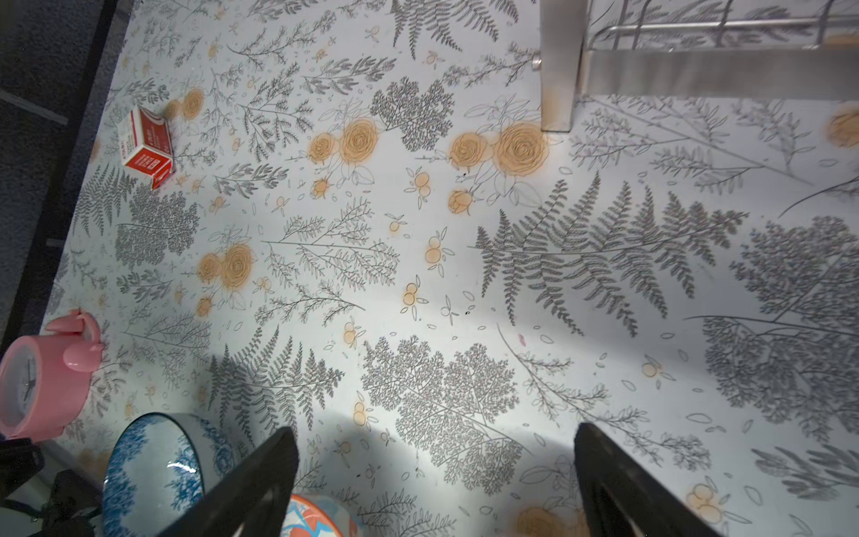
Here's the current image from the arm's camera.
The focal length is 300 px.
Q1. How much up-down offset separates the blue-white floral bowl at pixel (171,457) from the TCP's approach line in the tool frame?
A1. 170mm down

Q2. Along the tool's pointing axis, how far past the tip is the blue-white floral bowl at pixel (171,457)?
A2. 105mm

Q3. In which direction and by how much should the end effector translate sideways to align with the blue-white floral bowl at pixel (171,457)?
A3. 235mm to the left

